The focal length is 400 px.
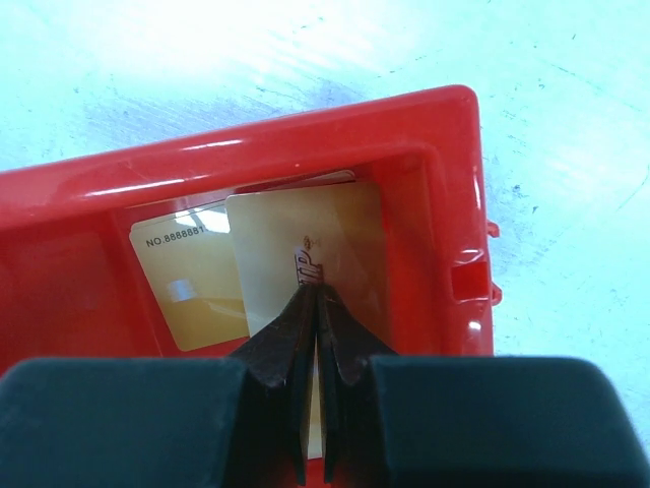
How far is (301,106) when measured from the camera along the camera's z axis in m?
0.138

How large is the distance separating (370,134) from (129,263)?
0.380 ft

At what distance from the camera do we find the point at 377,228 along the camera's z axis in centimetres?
14.2

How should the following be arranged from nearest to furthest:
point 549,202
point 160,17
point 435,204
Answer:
point 435,204 < point 160,17 < point 549,202

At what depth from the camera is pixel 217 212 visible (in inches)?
5.64

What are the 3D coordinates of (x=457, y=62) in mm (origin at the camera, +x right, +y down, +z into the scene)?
(45, -61, 134)

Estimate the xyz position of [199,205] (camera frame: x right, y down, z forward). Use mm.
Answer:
(-44, -13, 142)

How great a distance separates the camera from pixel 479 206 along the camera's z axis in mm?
78

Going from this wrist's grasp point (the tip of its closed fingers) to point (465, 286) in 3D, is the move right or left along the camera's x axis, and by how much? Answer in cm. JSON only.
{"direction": "right", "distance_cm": 3.3}

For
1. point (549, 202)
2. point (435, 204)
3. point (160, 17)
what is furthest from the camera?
point (549, 202)

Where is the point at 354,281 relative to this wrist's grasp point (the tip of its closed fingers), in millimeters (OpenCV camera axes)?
(15, -5, -1)

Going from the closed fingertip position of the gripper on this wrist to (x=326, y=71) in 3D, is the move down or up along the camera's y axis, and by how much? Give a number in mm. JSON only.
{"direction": "up", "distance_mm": 76}

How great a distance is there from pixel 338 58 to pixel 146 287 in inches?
4.30

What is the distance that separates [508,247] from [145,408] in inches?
5.98

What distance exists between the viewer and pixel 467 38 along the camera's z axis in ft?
0.432

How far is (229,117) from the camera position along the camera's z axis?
5.46 inches

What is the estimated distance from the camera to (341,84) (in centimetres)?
13.6

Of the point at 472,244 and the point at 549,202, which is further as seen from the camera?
the point at 549,202

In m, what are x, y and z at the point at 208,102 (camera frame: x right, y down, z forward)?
(-0.039, -0.048, 0.137)

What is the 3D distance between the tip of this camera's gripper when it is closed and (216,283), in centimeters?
3.8

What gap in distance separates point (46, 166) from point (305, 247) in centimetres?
8.5

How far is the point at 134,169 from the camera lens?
7.4 centimetres

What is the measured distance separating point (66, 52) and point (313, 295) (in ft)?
0.376

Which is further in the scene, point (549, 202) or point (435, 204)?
point (549, 202)

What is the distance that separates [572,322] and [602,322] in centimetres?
1.3

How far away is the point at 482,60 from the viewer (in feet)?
0.439

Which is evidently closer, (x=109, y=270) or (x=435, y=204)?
(x=435, y=204)
